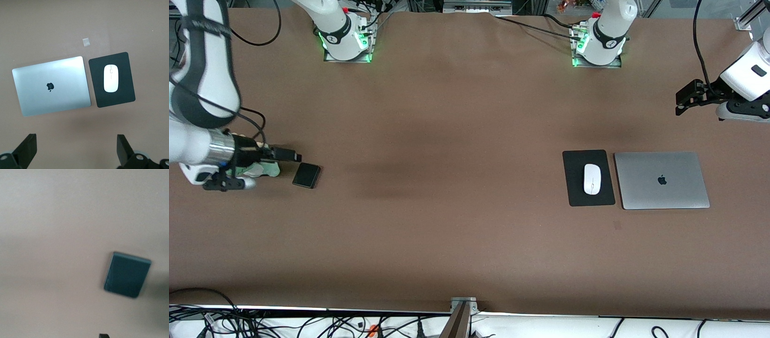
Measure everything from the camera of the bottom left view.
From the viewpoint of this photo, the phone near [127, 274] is 14.2 inches away.
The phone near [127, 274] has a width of 3.0 inches.
